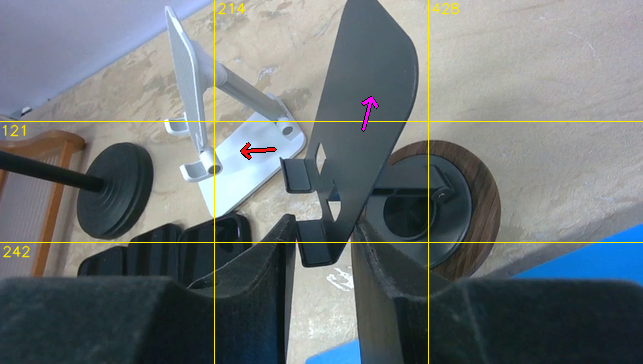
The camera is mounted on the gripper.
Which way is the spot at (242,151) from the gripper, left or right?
The answer is left.
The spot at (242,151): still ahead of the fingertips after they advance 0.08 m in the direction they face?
Yes.
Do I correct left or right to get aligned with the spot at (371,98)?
Right for the spot at (371,98).
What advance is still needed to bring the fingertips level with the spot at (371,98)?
Estimated 0.015 m.
